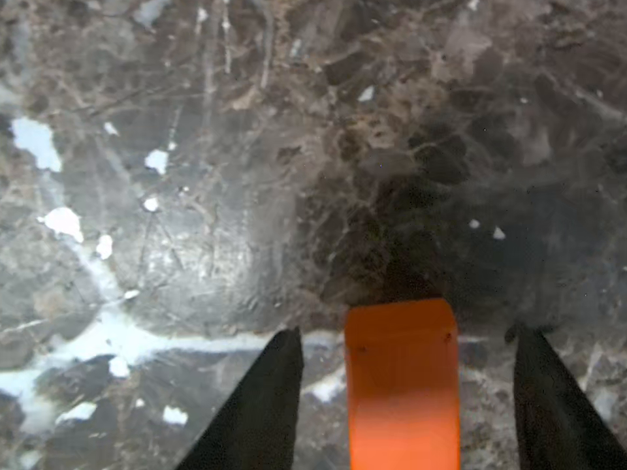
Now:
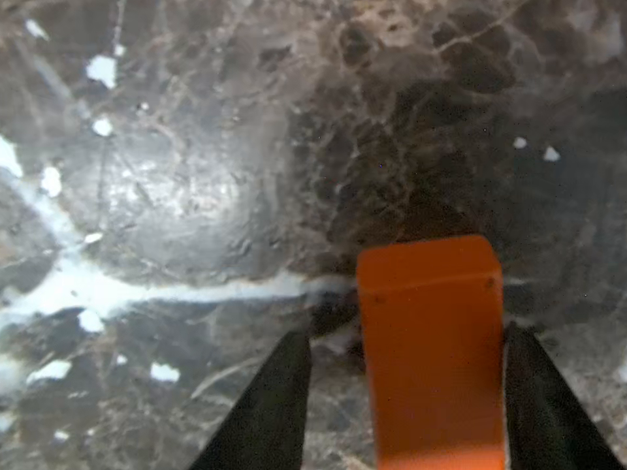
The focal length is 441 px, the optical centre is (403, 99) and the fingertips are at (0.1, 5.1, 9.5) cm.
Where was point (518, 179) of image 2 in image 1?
[473, 253]
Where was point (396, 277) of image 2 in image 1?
[375, 330]
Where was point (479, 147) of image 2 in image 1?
[442, 226]
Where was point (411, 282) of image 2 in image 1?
[386, 335]
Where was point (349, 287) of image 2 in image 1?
[335, 341]
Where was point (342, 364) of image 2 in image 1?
[326, 412]
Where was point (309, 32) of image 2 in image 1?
[316, 136]
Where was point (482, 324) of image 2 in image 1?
[442, 372]
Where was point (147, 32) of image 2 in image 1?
[194, 134]
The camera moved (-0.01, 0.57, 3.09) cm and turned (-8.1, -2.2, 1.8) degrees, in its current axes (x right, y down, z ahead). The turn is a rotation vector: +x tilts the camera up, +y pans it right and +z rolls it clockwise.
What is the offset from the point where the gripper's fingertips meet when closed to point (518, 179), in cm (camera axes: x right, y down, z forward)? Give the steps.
Match in image 1: (473, 253)
Lens distortion: small
Corrected for the turn = (473, 253) rotated by (8.1, 2.2, -1.8) degrees = (491, 184)
Disparity in x = 491 - 518 = -27 px
Pixels from centre = 491 - 403 = 88 px
Depth = (focal length · move right - pixels from centre · move ahead) / disparity = (441 · (-0.01) - 88 · 3.09) / (-27) = (-4.41 - 271.92) / (-27) = -276.33 / (-27) = 10.2 cm
Right of the camera ≈ 2.7 cm
Down from the camera ≈ 1.7 cm
Offset = (right, down, depth) - fingertips = (2.7, 1.7, 10.2) - (0.1, 5.1, 9.5) = (2.6, -3.4, 0.7) cm
Would closing now pinch that exact spot? no
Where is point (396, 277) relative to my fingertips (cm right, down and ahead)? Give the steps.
Match in image 1: (375, 330)
Lens distortion: small, but non-square pixels can throw off triangulation
Depth by eye ≈ 8.8 cm
Right of the camera ≈ -0.1 cm
Down from the camera ≈ 3.3 cm
Offset = (right, down, depth) - fingertips = (-0.1, 3.3, 8.8) - (0.1, 5.1, 9.5) = (-0.2, -1.8, -0.7) cm
Would closing now pinch that exact spot? no
